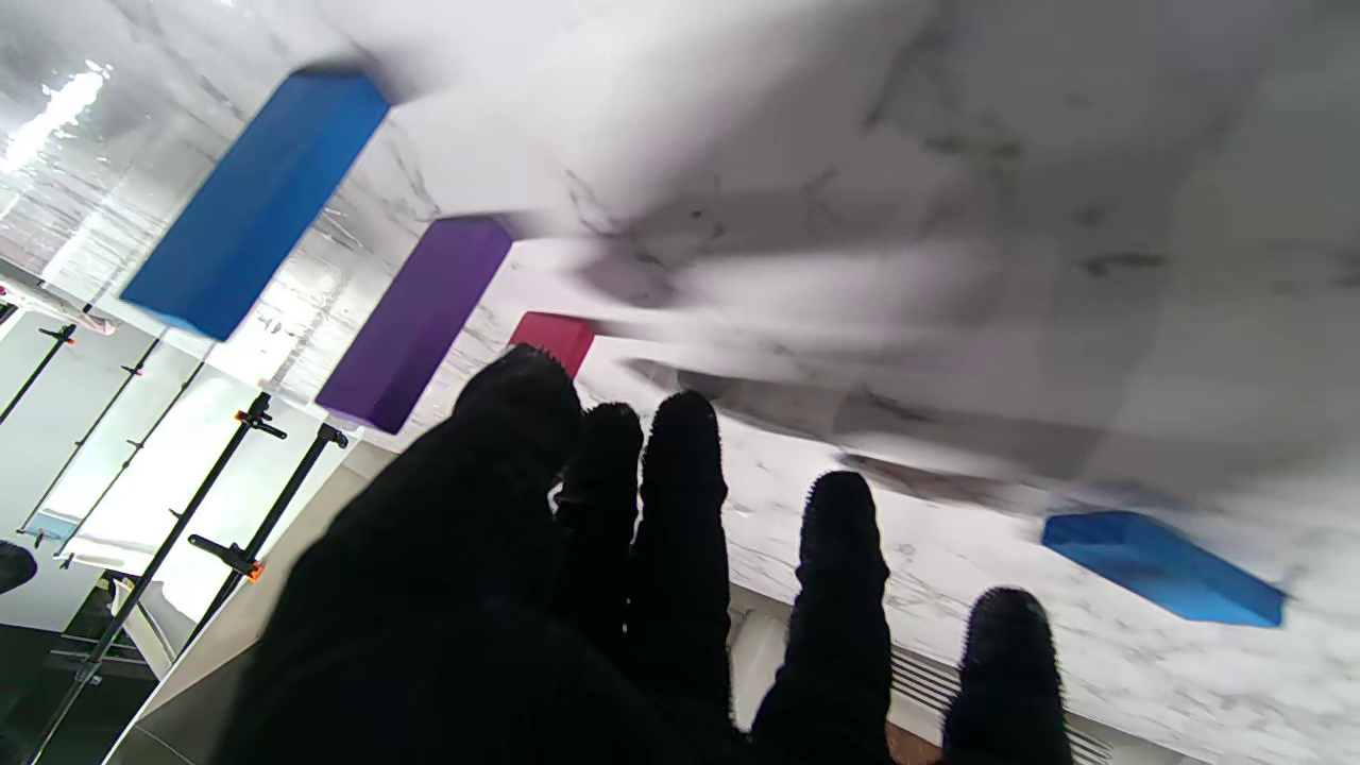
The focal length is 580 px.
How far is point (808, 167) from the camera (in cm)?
6.7
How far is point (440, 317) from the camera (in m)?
0.10
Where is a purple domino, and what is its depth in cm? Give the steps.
Pixel: (404, 341)
Endpoints: (353, 419), (485, 218)
Size in pixels = √((485 − 353)² + (419 − 218)²) = 240 px
Actual size ≈ 4.3 cm
Distance = focal length × actual size / size in pixels = 580 × 4.3 / 240 = 10.4 cm
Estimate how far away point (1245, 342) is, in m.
0.06
